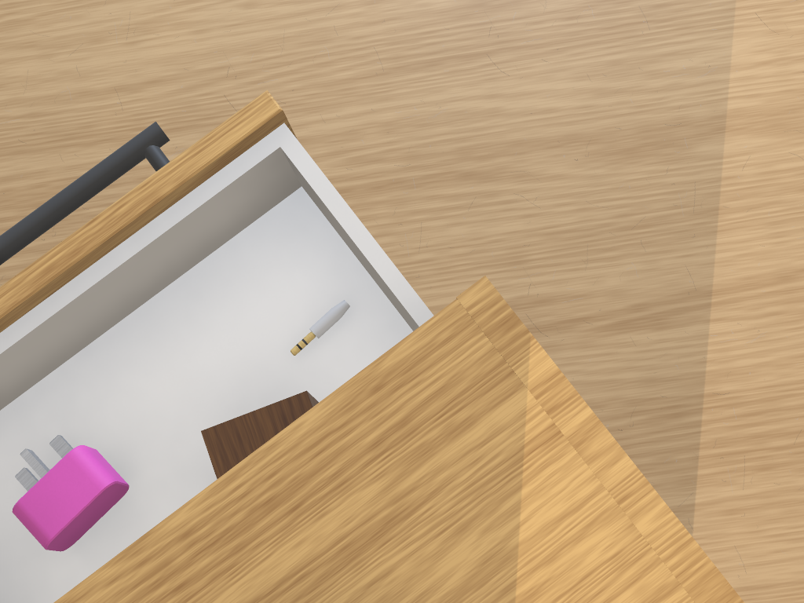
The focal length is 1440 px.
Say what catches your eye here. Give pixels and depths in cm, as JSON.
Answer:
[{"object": "plug", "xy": [67, 494], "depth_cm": 64.8}]

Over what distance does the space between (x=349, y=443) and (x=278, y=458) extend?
30 millimetres

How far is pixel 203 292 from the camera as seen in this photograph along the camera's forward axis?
27.46 inches

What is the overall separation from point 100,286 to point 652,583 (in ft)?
0.90

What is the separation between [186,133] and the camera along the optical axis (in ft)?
3.42

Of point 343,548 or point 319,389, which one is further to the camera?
point 319,389

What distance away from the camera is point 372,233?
1.02m

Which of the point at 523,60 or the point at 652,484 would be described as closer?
the point at 652,484

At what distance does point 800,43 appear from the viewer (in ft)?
3.34

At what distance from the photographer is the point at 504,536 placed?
1.866 feet

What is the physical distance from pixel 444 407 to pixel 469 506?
0.04 metres

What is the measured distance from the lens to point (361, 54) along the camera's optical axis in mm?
1044

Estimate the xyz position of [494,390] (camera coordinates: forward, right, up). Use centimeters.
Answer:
(58.1, 3.7, -3.6)

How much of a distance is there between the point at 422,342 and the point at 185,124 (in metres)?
0.51

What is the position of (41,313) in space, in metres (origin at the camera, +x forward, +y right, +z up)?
(0.637, -0.160, -0.005)

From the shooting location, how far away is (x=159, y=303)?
27.49 inches

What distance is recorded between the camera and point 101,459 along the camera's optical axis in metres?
0.67

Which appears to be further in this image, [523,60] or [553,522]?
[523,60]
